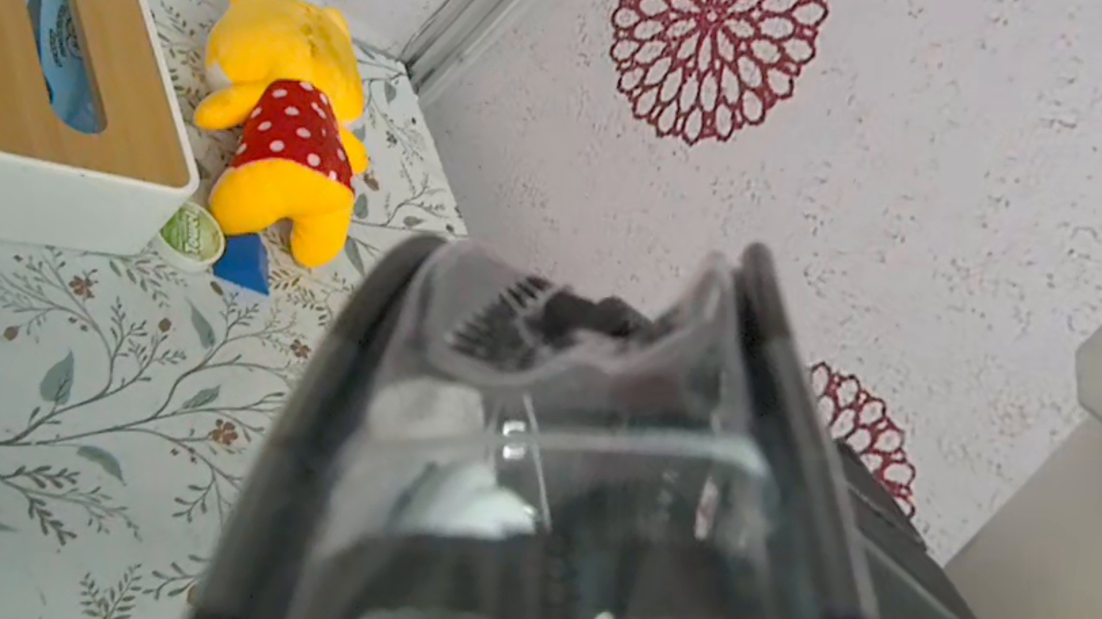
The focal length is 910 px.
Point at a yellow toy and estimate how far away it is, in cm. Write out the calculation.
Position in the image: (280, 56)
Opposite edges: (265, 227), (305, 1)
Apparent size = √((305 − 265)² + (227 − 1)²) = 230 px
Real size ≈ 16.4 cm
Depth = focal length × real size ÷ apparent size = 910 × 16.4 ÷ 230 = 64.9 cm
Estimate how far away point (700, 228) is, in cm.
79.0
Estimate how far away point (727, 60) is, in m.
0.78
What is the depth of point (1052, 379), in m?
0.64
